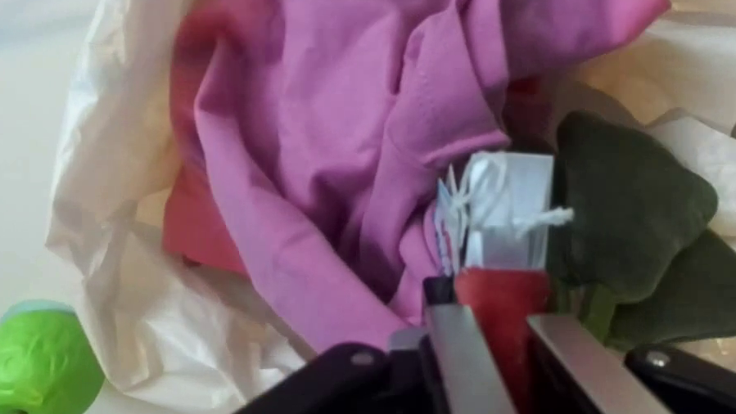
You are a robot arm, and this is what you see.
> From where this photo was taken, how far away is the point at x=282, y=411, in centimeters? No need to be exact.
10cm.
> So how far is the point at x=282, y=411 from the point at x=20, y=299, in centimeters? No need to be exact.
39cm.
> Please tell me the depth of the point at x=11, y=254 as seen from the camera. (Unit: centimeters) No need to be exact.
39cm.
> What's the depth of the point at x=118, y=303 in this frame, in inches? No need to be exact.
10in.
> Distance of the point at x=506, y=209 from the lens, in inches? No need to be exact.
5in.
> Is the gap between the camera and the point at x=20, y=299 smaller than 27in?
Yes.
